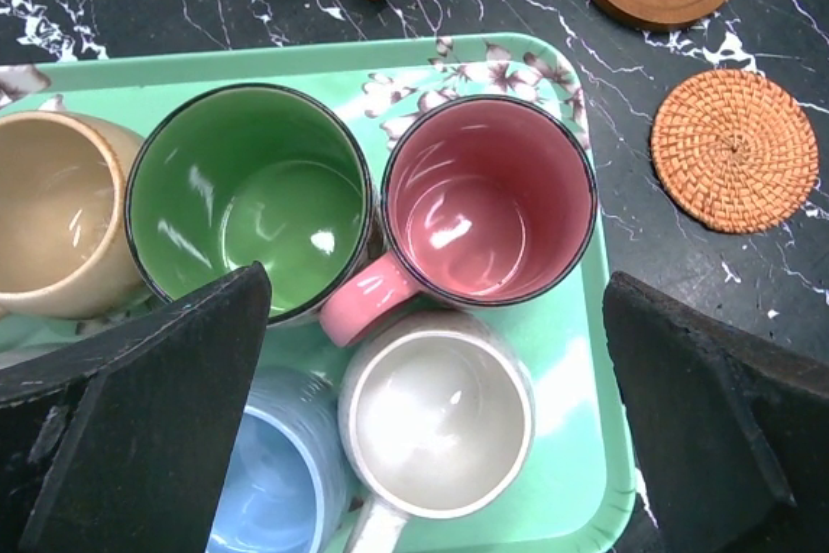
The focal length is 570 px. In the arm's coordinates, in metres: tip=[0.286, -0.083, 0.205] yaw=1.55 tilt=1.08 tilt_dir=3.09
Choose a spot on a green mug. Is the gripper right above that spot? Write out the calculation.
Green mug: at (252, 174)
Spot straight below the gripper: (423, 303)
Gap right in the picture ≈ -0.097 m
Gap up in the picture ≈ 0.076 m
Picture right, in the arm's axes = (cos(yaw), sin(yaw)) = (cos(1.55), sin(1.55)) = (0.021, 1.000)
Picture up, in the arm's axes = (-sin(yaw), cos(yaw)) = (-1.000, 0.021)
Move = gap right × picture right + gap up × picture up = -0.097 × (0.021, 1.000) + 0.076 × (-1.000, 0.021) = (-0.078, -0.095) m
Goal = tip + move = (0.286, -0.083) + (-0.078, -0.095) = (0.208, -0.178) m
Distance to move = √((-0.078)² + (-0.095)²) = 0.123 m
Lined up (within 0.02 m)? 0.123 ≥ 0.02, so no
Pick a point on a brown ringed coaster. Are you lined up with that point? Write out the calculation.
Brown ringed coaster: at (734, 141)
Spot straight below the gripper: (423, 303)
Gap right in the picture ≈ 0.199 m
Gap up in the picture ≈ 0.107 m
Picture right, in the arm's axes = (cos(yaw), sin(yaw)) = (cos(1.55), sin(1.55)) = (0.021, 1.000)
Picture up, in the arm's axes = (-sin(yaw), cos(yaw)) = (-1.000, 0.021)
Move = gap right × picture right + gap up × picture up = 0.199 × (0.021, 1.000) + 0.107 × (-1.000, 0.021) = (-0.103, 0.201) m
Goal = tip + move = (0.286, -0.083) + (-0.103, 0.201) = (0.183, 0.118) m
Distance to move = √((-0.103)² + 0.201²) = 0.226 m
Lined up (within 0.02 m)? 0.226 ≥ 0.02, so no
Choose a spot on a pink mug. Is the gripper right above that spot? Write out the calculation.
Pink mug: at (489, 199)
Spot straight below the gripper: (423, 303)
Gap right in the picture ≈ 0.041 m
Gap up in the picture ≈ 0.065 m
Picture right, in the arm's axes = (cos(yaw), sin(yaw)) = (cos(1.55), sin(1.55)) = (0.021, 1.000)
Picture up, in the arm's axes = (-sin(yaw), cos(yaw)) = (-1.000, 0.021)
Move = gap right × picture right + gap up × picture up = 0.041 × (0.021, 1.000) + 0.065 × (-1.000, 0.021) = (-0.064, 0.042) m
Goal = tip + move = (0.286, -0.083) + (-0.064, 0.042) = (0.222, -0.041) m
Distance to move = √((-0.064)² + 0.042²) = 0.077 m
Lined up (within 0.02 m)? 0.077 ≥ 0.02, so no
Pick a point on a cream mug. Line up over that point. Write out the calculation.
Cream mug: at (60, 259)
Spot straight below the gripper: (423, 303)
Gap right in the picture ≈ -0.201 m
Gap up in the picture ≈ 0.026 m
Picture right, in the arm's axes = (cos(yaw), sin(yaw)) = (cos(1.55), sin(1.55)) = (0.021, 1.000)
Picture up, in the arm's axes = (-sin(yaw), cos(yaw)) = (-1.000, 0.021)
Move = gap right × picture right + gap up × picture up = -0.201 × (0.021, 1.000) + 0.026 × (-1.000, 0.021) = (-0.030, -0.200) m
Goal = tip + move = (0.286, -0.083) + (-0.030, -0.200) = (0.256, -0.283) m
Distance to move = √((-0.030)² + (-0.200)²) = 0.202 m
Already lined up (within 0.02 m)? 0.202 ≥ 0.02, so no
